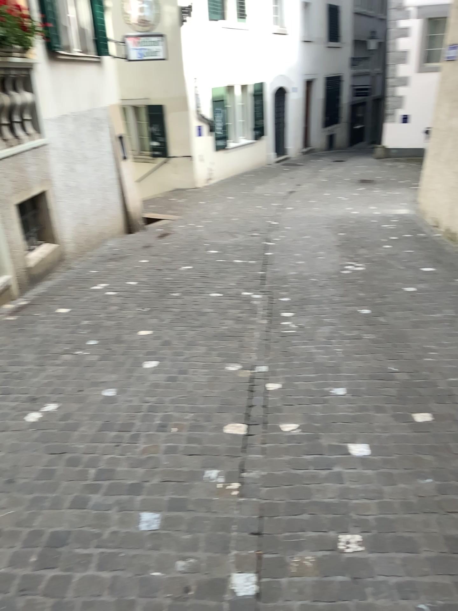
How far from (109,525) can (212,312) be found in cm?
278

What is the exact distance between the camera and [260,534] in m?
2.04

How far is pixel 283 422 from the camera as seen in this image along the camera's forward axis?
287 centimetres

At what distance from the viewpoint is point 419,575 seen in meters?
1.80

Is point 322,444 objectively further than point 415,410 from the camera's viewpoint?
No

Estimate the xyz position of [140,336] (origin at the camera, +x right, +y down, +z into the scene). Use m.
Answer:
(-0.72, 0.31, 4.18)

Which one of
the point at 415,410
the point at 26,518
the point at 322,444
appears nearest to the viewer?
the point at 26,518

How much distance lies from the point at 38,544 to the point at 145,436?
836 millimetres

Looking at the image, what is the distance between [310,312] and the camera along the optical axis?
4.62 metres

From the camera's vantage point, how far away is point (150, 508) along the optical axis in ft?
7.22

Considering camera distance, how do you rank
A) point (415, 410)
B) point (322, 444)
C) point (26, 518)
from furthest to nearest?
point (415, 410) → point (322, 444) → point (26, 518)

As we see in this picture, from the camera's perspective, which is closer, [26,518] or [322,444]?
[26,518]

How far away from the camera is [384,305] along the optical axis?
4684mm

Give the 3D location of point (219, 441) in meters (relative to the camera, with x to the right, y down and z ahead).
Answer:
(-0.05, 0.76, 2.70)

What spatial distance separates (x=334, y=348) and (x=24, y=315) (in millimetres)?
2880

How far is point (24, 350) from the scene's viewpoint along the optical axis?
391cm

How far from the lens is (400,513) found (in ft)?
6.93

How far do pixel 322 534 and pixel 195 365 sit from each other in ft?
5.93

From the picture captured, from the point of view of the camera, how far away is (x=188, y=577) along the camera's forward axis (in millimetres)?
1846

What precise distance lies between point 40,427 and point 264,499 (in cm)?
136

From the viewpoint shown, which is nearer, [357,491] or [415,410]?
[357,491]

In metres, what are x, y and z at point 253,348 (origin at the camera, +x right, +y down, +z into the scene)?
(0.19, 0.38, 3.91)

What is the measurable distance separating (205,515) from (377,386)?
152 cm
